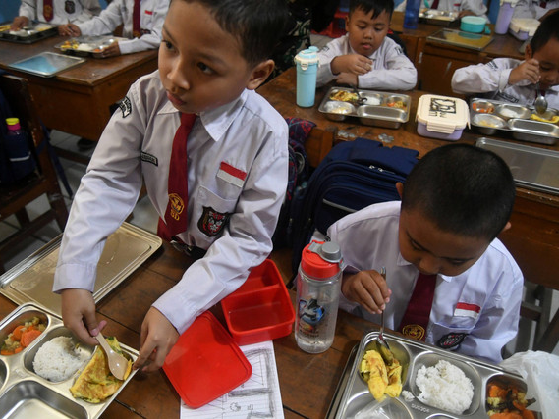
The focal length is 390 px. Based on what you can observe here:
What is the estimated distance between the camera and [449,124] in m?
1.69

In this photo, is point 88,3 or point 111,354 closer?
point 111,354

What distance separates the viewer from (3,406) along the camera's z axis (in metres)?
0.82

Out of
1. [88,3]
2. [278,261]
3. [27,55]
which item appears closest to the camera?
[278,261]

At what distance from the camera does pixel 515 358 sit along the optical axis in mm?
925

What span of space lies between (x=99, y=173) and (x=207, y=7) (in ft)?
1.78

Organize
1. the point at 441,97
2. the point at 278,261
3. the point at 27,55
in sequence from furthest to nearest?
1. the point at 27,55
2. the point at 441,97
3. the point at 278,261

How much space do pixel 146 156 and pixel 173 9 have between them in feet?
1.38

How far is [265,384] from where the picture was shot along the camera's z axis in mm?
845

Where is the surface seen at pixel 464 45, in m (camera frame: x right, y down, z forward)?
(1.41, -1.25, 2.96)

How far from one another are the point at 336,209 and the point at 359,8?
1461 millimetres

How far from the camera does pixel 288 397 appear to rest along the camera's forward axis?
82 cm

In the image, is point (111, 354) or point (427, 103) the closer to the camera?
point (111, 354)

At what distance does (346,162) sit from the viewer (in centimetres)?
135

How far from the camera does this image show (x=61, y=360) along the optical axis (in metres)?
0.88

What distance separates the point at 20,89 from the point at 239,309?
5.47ft

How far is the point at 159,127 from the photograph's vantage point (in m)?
1.00

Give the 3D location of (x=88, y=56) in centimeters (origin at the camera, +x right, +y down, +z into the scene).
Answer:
(-136, -109, 276)

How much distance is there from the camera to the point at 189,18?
0.73 m

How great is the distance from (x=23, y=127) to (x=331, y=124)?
5.18 feet

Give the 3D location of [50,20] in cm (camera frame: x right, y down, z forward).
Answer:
(-210, -174, 354)

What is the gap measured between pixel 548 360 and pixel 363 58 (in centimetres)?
171

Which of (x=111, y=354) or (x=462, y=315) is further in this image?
(x=462, y=315)
